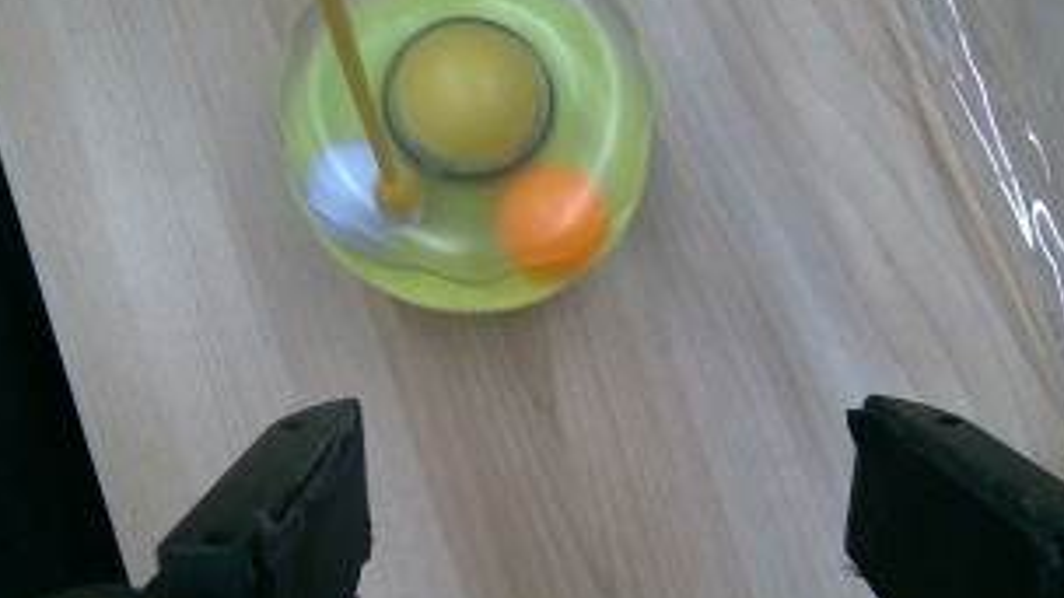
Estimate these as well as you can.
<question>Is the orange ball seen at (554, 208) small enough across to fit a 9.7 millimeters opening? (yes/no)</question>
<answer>No.</answer>
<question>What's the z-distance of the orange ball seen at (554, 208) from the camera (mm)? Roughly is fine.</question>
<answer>166 millimeters.</answer>
